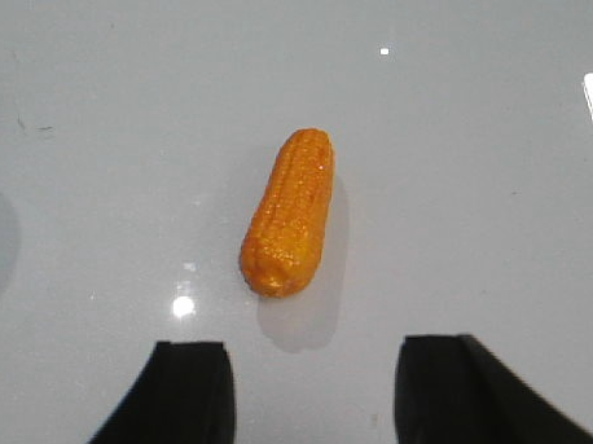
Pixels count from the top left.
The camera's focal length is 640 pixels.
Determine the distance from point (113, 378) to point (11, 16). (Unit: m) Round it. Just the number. 0.39
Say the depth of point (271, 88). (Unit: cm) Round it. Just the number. 51
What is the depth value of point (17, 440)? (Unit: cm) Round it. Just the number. 34
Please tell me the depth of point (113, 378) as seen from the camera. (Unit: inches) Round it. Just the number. 14
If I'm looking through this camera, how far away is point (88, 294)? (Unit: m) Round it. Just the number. 0.40
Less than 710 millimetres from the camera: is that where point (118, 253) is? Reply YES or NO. YES
